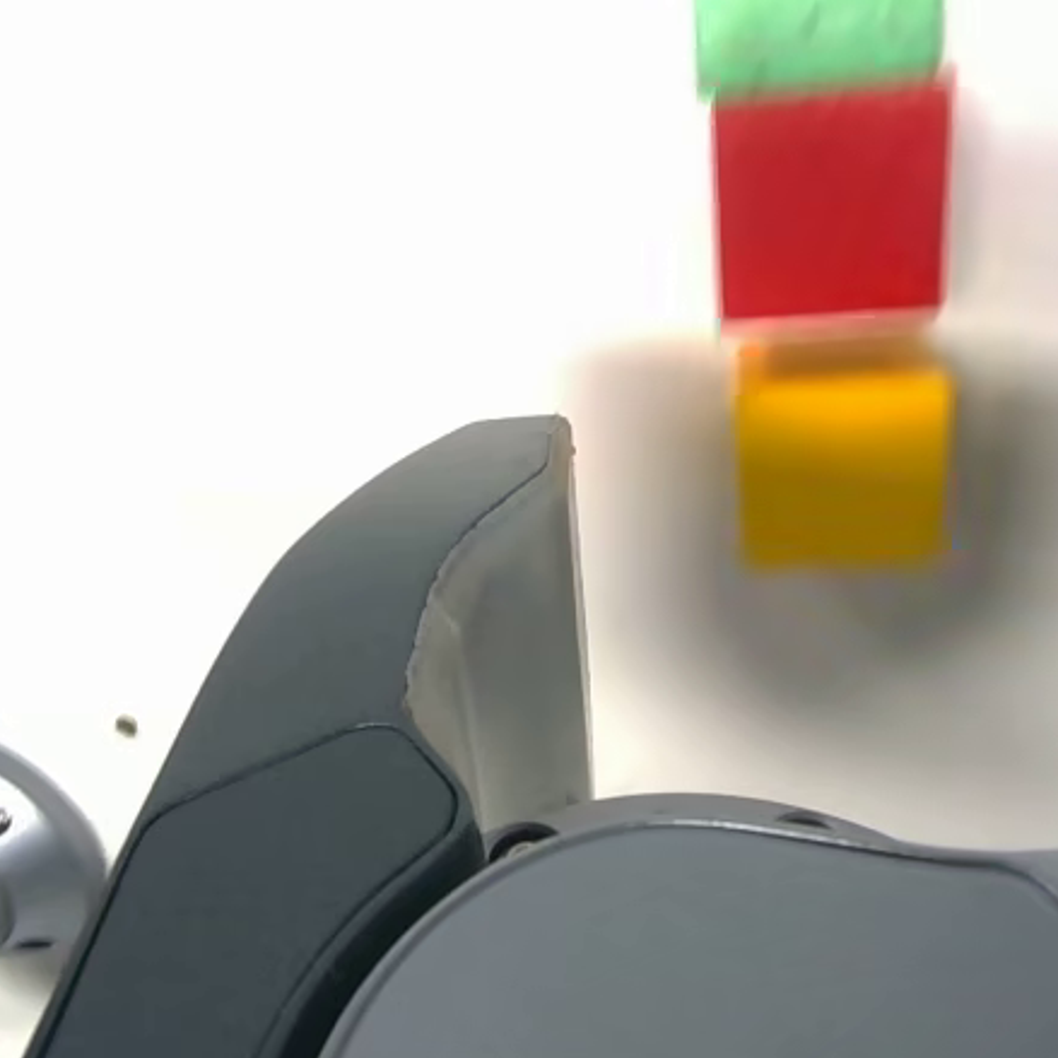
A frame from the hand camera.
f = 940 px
(1) Is the width of the yellow cube at (842,425) above 60mm? Answer yes or no.
Solution: No.
(2) hey which is further back, the green cube at (798,10) or the yellow cube at (842,425)
Reply in plain English.
Solution: Between the green cube at (798,10) and the yellow cube at (842,425), the one lying at greater depth is the yellow cube.
(3) Set the gripper width for the red cube at (832,179): how wide is it? Reply in plain English.
Solution: A gripper closing on the red cube at (832,179) needs an opening of about 39mm.
